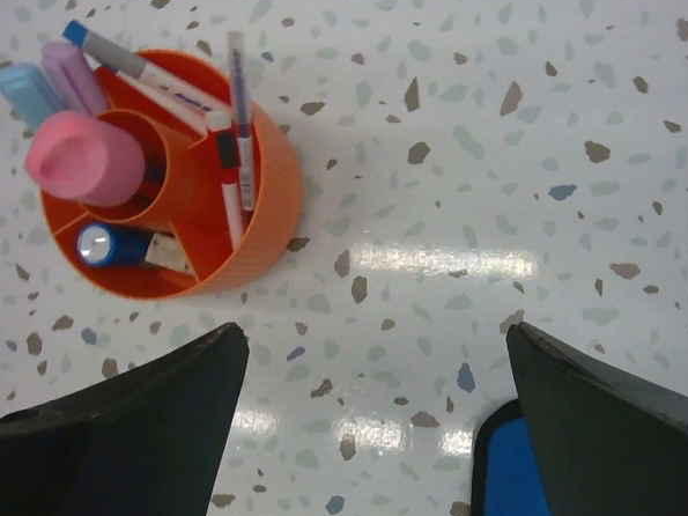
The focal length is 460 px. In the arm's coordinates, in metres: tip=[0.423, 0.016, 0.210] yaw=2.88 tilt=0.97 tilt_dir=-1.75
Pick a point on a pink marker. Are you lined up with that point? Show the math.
Pink marker: at (83, 160)
Spot straight below the gripper: (407, 324)
Gap right in the image: about -0.143 m
Gap up in the image: about 0.079 m
Image right, in the arm's axes = (cos(yaw), sin(yaw)) = (cos(2.88), sin(2.88)) = (-0.966, 0.259)
Image up, in the arm's axes = (-sin(yaw), cos(yaw)) = (-0.259, -0.966)
Move = gap right * image right + gap up * image up = -0.143 * (-0.966, 0.259) + 0.079 * (-0.259, -0.966) = (0.118, -0.113) m
Goal = tip + move = (0.423, 0.016) + (0.118, -0.113) = (0.541, -0.097) m
Length of the move = sqrt(0.118^2 + (-0.113)^2) = 0.163 m
Lined up (within 0.02 m)? 0.163 >= 0.02, so no
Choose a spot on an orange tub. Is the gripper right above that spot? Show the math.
Orange tub: at (199, 227)
Spot straight below the gripper: (407, 324)
Gap right in the image: about -0.122 m
Gap up in the image: about 0.060 m
Image right, in the arm's axes = (cos(yaw), sin(yaw)) = (cos(2.88), sin(2.88)) = (-0.966, 0.259)
Image up, in the arm's axes = (-sin(yaw), cos(yaw)) = (-0.259, -0.966)
Move = gap right * image right + gap up * image up = -0.122 * (-0.966, 0.259) + 0.060 * (-0.259, -0.966) = (0.102, -0.090) m
Goal = tip + move = (0.423, 0.016) + (0.102, -0.090) = (0.525, -0.074) m
Length of the move = sqrt(0.102^2 + (-0.090)^2) = 0.136 m
Lined up (within 0.02 m)? 0.136 >= 0.02, so no
